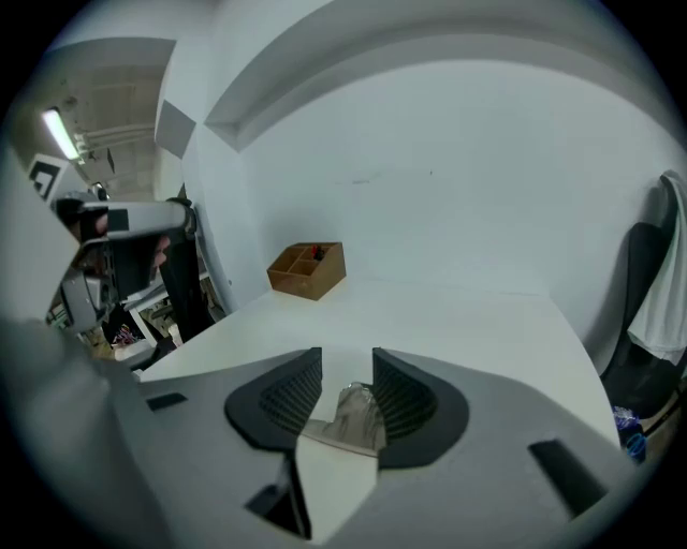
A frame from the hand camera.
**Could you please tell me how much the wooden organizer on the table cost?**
I'm sorry, but the photo can't show what the wooden organizer cost.

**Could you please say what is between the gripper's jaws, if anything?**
A crumpled, greyish, fabric-like or bag-like item is between the jaws, though I can't tell exactly what it is.

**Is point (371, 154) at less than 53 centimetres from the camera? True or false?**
True

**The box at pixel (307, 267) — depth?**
46.9 centimetres

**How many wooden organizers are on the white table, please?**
Just one.

